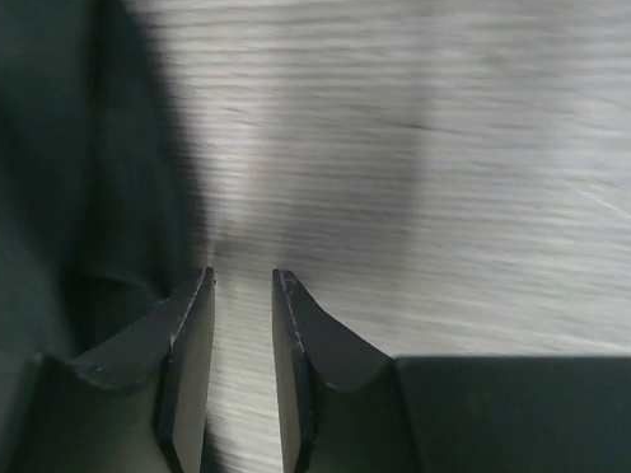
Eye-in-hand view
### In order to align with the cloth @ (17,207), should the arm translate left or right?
From what I can see, left.

